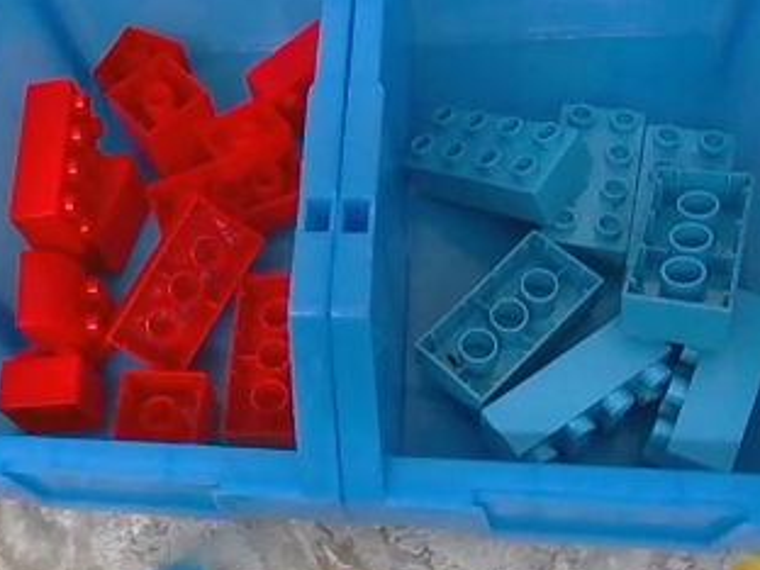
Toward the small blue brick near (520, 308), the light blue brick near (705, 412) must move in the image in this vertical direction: up.
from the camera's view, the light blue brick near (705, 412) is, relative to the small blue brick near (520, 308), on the right.
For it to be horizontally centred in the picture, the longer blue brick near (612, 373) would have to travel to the left.
